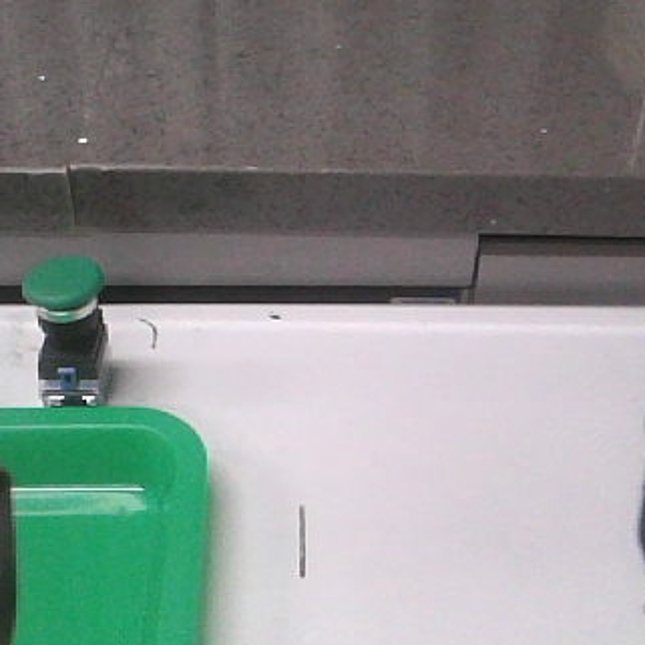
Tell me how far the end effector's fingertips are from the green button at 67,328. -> 37.5 cm.
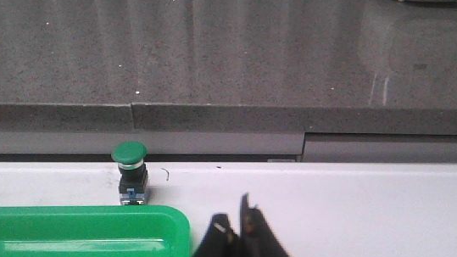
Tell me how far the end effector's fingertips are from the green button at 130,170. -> 37.3 cm.
